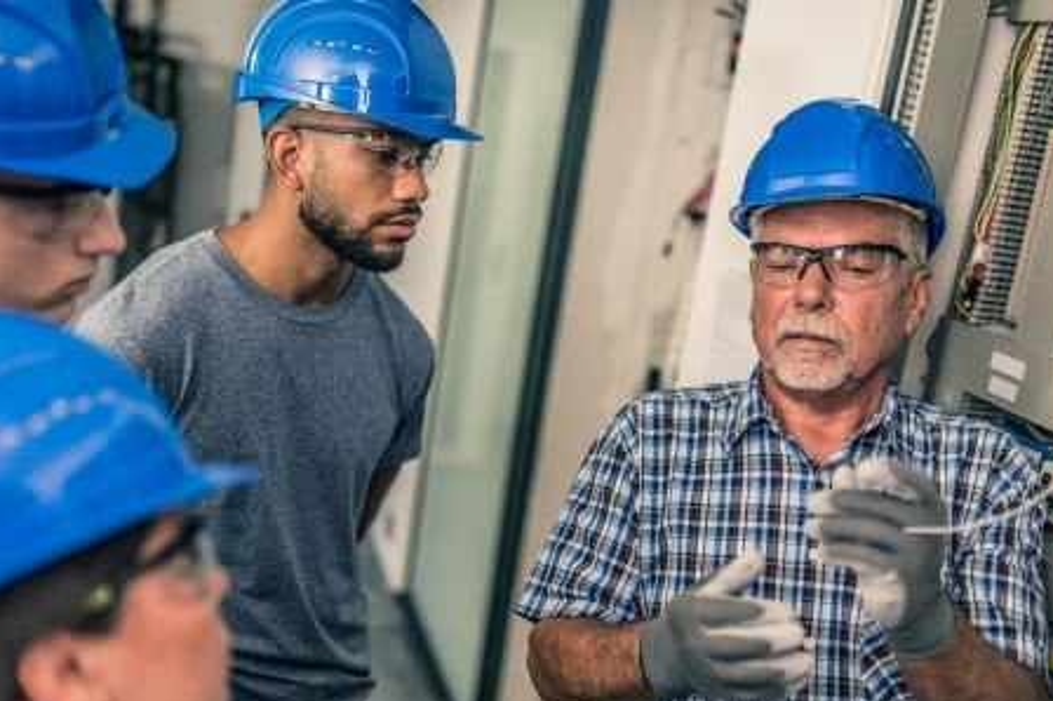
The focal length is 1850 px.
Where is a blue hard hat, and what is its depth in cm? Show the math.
Location: (840, 163)
Opposite edges: (753, 161), (929, 170)
Span in pixels = √((929 − 753)² + (170 − 161)²) = 176 px
True span ≈ 18.8 cm
Depth = focal length × true span / span in pixels = 1850 × 18.8 / 176 = 197.6 cm
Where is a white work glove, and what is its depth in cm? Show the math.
Location: (889, 549)
Opposite edges: (856, 466), (931, 652)
Span in pixels = √((931 − 856)² + (652 − 466)²) = 201 px
True span ≈ 18.6 cm
Depth = focal length × true span / span in pixels = 1850 × 18.6 / 201 = 171.2 cm
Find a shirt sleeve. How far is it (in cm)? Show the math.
Location: (1002, 556)
Opposite edges: (993, 436), (1011, 657)
Span in pixels = √((1011 − 993)² + (657 − 436)²) = 222 px
True span ≈ 22.8 cm
Depth = focal length × true span / span in pixels = 1850 × 22.8 / 222 = 190.0 cm
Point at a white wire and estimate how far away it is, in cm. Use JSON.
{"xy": [988, 518], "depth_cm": 187.3}
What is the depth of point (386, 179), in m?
2.16
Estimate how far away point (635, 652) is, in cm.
186.1
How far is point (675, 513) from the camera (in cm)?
197.1
